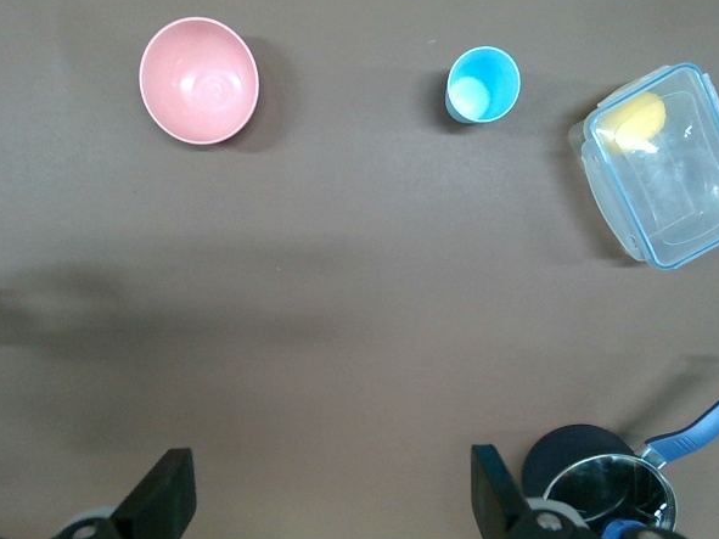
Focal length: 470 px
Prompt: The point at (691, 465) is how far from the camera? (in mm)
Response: 637

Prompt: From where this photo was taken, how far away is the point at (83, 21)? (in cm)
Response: 56.8

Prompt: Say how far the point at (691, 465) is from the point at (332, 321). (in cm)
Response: 53.8

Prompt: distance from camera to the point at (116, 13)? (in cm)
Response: 56.6

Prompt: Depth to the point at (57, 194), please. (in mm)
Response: 602

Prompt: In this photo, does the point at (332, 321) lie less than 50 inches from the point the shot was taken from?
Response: yes

